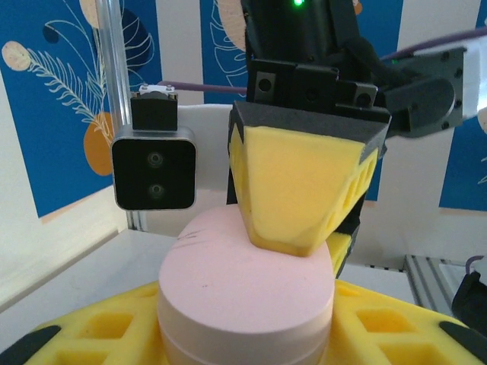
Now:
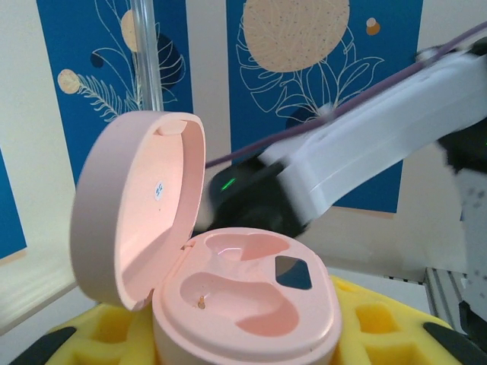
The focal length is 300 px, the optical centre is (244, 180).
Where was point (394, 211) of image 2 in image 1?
[375, 199]
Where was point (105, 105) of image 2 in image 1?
[62, 86]
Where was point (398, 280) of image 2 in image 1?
[379, 269]
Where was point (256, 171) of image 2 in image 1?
moved
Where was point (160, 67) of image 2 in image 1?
[126, 46]
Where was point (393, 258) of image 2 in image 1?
[373, 247]
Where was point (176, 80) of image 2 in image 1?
[144, 61]
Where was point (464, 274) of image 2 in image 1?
[441, 260]
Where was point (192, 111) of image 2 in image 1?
hidden
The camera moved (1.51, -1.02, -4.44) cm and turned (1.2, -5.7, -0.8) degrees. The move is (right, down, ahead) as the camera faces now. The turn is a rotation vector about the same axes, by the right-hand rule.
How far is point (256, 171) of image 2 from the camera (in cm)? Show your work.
Same point in image 1: it moved, so can't triangulate
Estimated depth ≈ 21.9 cm
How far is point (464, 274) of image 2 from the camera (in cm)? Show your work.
Same point in image 1: (441, 260)
Lens distortion: small
With the camera's turn undone = (441, 260) rotated by (-1.2, 5.7, 0.8) degrees = (487, 276)
Disparity in x = 487 − 464 = 23 px
Pixels from centre = 487 − 244 = 243 px
Depth = (focal length × move right − pixels from centre × move ahead) / disparity = (300 × 1.51 − 243 × (-4.44)) / 23 = (453 − (-1078.92)) / 23 = 1531.92 / 23 = 66.6 cm
